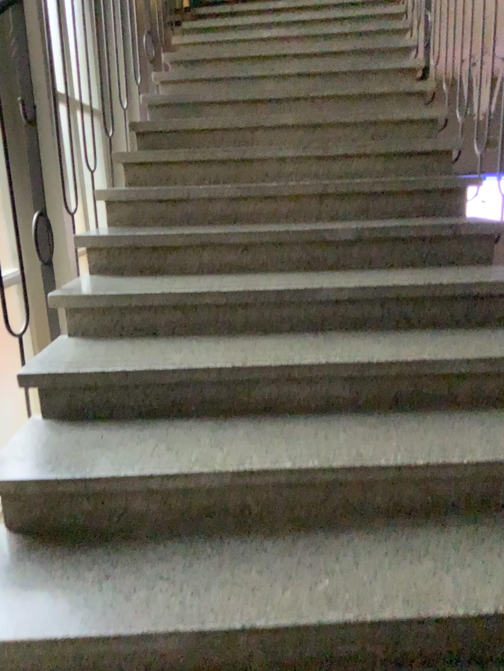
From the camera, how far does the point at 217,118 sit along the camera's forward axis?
120 inches

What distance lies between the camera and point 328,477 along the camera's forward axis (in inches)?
52.2

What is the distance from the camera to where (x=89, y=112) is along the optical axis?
242 centimetres

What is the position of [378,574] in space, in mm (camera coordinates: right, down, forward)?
(274, 532, 1193)

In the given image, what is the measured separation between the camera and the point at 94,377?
156 centimetres

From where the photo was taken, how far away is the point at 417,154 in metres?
2.63

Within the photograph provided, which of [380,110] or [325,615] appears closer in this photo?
[325,615]

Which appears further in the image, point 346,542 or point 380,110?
point 380,110

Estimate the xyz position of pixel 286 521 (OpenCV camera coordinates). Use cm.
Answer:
(9, 48, 138)

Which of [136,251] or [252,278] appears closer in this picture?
[252,278]

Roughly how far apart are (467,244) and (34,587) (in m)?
1.79

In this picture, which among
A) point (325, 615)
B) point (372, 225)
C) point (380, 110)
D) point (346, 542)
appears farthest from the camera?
point (380, 110)

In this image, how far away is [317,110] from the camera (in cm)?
304

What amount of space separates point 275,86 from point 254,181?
1133 millimetres

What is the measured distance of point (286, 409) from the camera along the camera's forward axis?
5.31 ft

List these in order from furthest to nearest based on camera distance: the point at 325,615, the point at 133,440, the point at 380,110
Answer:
1. the point at 380,110
2. the point at 133,440
3. the point at 325,615

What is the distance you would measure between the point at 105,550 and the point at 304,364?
0.72m

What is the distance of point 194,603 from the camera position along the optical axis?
1.11 meters

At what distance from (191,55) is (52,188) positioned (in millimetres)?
2096

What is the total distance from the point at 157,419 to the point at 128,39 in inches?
92.8

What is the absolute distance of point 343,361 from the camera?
5.28 feet

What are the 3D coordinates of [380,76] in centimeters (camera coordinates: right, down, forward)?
(77, -150, 327)

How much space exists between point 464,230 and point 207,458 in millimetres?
1349
